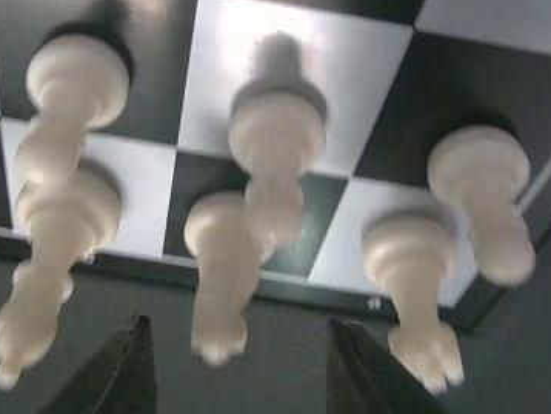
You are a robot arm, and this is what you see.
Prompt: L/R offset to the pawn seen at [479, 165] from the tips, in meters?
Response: right 0.038 meters

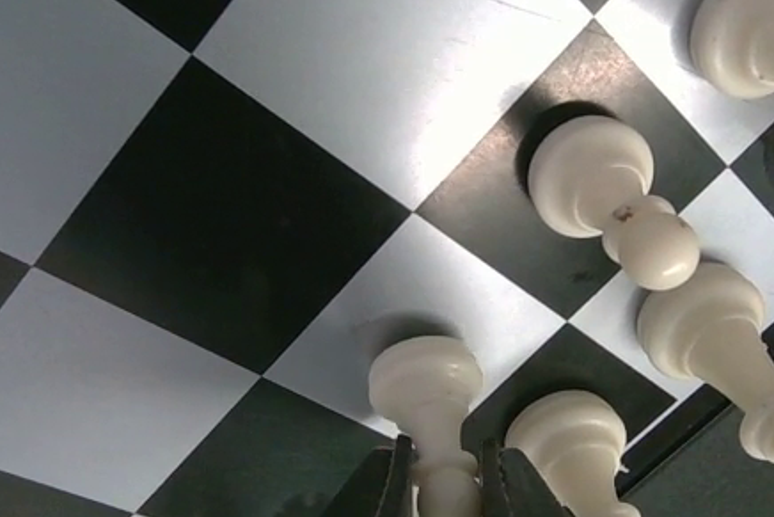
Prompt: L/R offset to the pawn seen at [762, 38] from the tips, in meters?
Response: right 0.035 meters

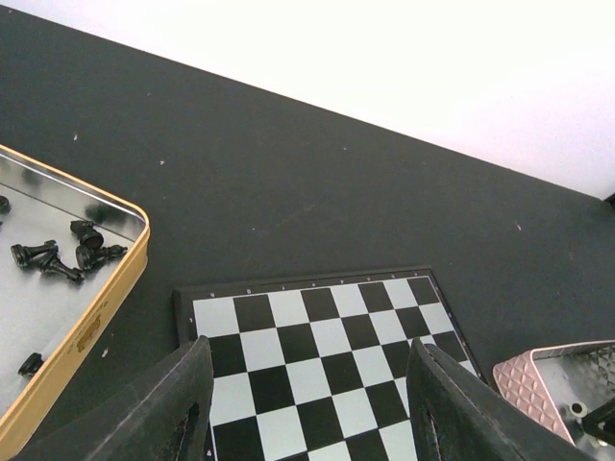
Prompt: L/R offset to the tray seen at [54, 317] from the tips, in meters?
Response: left 0.190 meters

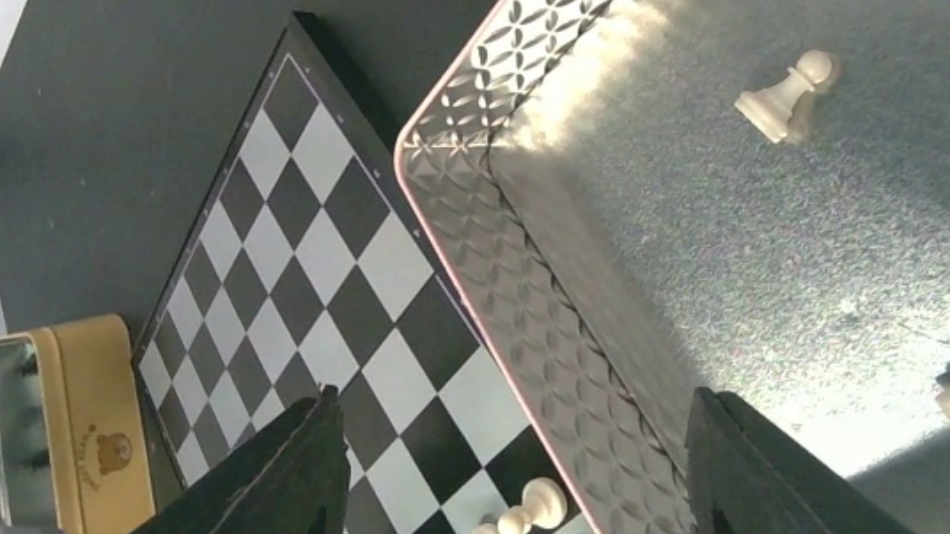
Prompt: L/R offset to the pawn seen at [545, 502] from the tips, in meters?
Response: right 0.011 meters

